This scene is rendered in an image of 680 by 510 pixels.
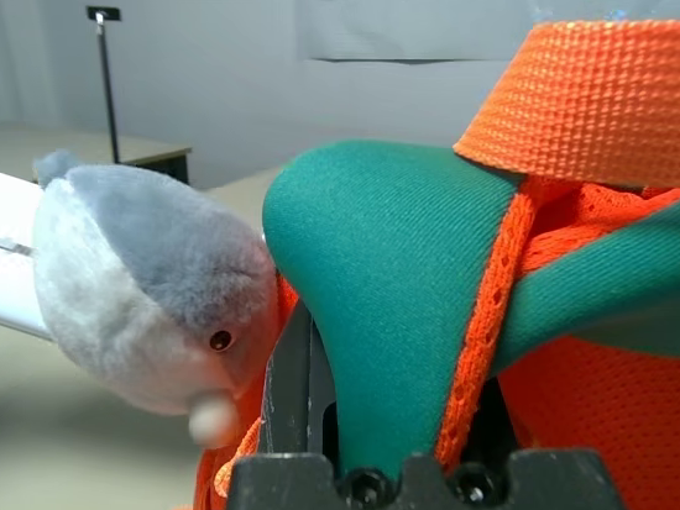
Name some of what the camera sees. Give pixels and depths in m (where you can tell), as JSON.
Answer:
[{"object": "whiteboard", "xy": [434, 6]}, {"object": "backpack", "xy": [392, 309], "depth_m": 0.079}, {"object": "wall", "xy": [225, 61]}]

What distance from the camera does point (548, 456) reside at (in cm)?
6.9

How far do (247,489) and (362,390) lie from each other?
0.082 ft

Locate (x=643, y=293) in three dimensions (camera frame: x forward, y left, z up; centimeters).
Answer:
(7.5, -4.6, -0.6)

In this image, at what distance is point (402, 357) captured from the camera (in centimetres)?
7.7

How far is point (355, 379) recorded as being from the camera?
0.08 m

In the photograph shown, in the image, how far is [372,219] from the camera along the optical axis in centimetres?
8.5

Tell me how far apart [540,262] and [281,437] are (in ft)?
0.17

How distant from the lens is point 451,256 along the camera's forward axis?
7.8 cm

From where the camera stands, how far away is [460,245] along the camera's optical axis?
79mm

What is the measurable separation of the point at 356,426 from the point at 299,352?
2.1 cm

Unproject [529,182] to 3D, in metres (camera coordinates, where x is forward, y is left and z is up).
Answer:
(0.083, -0.032, 0.012)

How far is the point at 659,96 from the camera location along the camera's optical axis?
69mm

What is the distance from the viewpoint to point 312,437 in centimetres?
7.9
